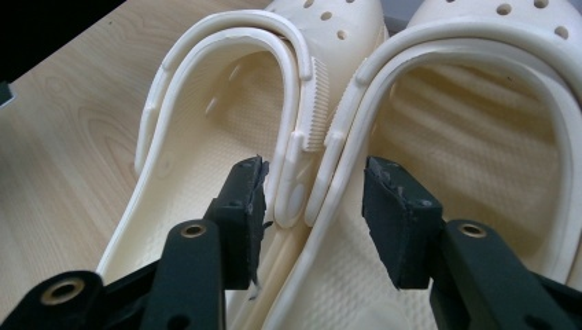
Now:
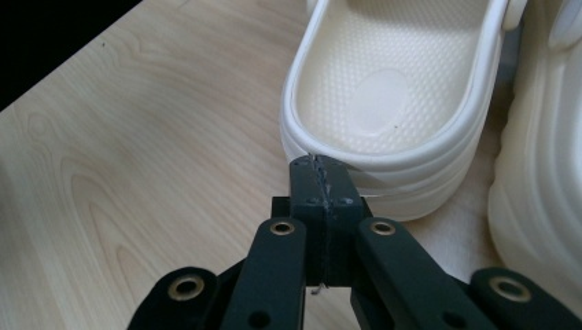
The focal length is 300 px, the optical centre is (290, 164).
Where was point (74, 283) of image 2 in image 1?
[96, 190]
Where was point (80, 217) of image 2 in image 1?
[97, 147]
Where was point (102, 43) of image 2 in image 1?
[109, 21]
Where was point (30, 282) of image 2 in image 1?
[59, 193]
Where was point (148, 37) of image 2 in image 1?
[151, 16]
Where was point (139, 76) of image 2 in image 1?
[143, 45]
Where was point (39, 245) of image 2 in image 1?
[64, 169]
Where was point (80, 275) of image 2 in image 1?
[100, 185]
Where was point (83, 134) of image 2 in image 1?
[96, 90]
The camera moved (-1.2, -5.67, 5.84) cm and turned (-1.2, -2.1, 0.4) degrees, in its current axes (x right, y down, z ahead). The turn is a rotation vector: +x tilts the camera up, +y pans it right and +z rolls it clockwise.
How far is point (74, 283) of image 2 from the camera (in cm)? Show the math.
In image 1: (96, 190)
Lens distortion: small
Without the rotation = (96, 190) rotated by (1.2, 2.1, -0.4) degrees = (112, 184)
Disparity in y = 184 − 283 = -99 px
Pixels from centre = 184 − 164 = 20 px
Depth = (focal length × move down − pixels from centre × move ahead) ÷ disparity = (300 × (-5.67) − 20 × 5.84) ÷ (-99) = (-1701 − 116.8) ÷ (-99) = -1817.8 ÷ (-99) = 18.4 cm
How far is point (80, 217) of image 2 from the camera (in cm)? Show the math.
In image 1: (97, 147)
Lens distortion: small
Without the rotation = (97, 147) rotated by (1.2, 2.1, -0.4) degrees = (112, 142)
Disparity in y = 142 − 217 = -75 px
Pixels from centre = 142 − 164 = -22 px
Depth = (focal length × move down − pixels from centre × move ahead) ÷ disparity = (300 × (-5.67) − (-22) × 5.84) ÷ (-75) = (-1701 − (-128.48)) ÷ (-75) = -1572.52 ÷ (-75) = 21.0 cm
